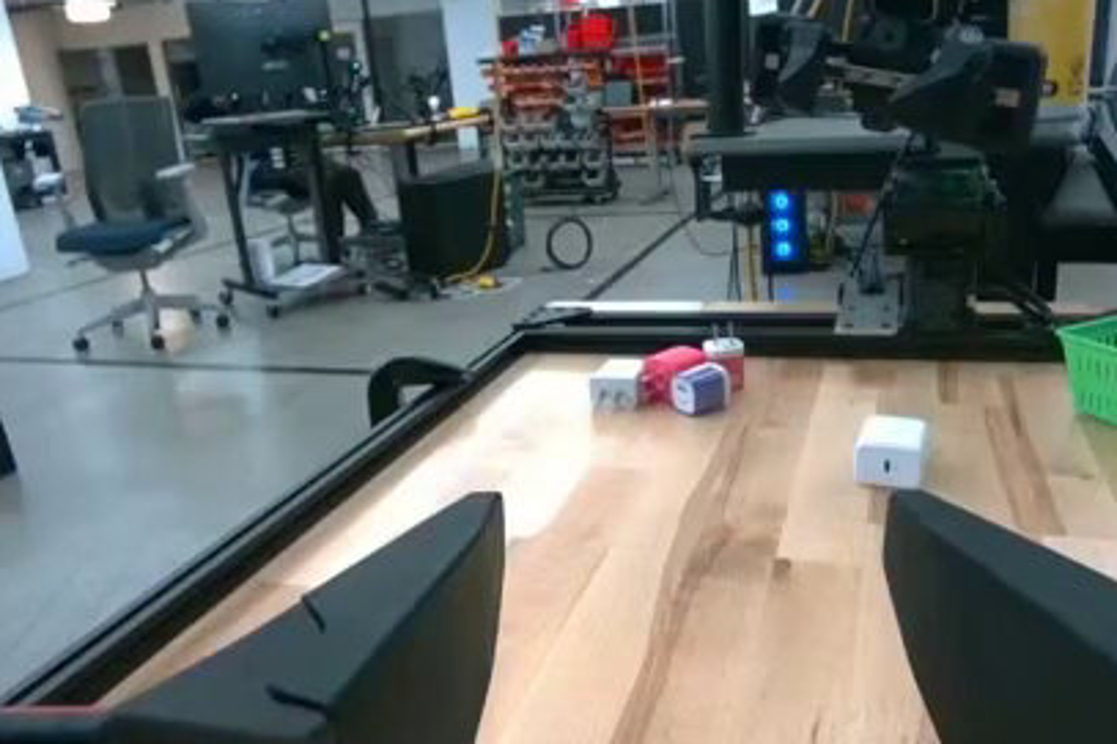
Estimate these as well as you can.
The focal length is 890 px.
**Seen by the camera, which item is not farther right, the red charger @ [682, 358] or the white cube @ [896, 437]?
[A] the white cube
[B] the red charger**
[B]

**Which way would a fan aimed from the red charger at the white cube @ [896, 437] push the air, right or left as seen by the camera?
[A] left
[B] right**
[B]

